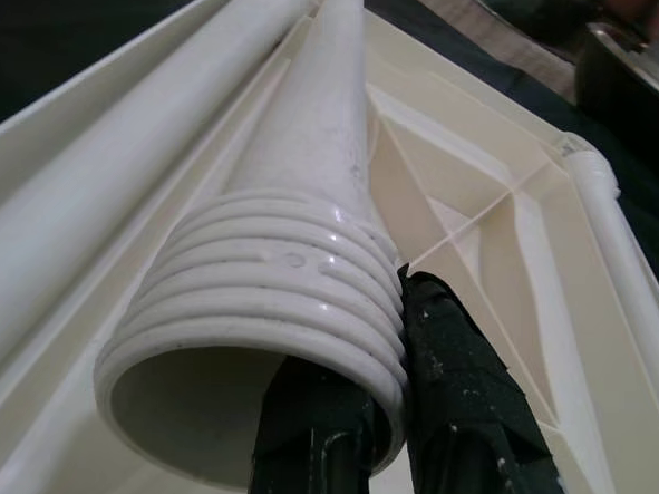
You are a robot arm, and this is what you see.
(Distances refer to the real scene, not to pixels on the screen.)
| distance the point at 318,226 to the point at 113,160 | 9.4 cm. |
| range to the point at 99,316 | 12.8 cm. |
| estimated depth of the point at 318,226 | 7.1 cm. |
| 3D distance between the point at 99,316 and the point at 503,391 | 11.1 cm. |
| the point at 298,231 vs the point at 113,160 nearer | The point at 298,231. |
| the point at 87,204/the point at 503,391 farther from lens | The point at 87,204. |
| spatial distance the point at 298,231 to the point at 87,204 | 8.4 cm. |
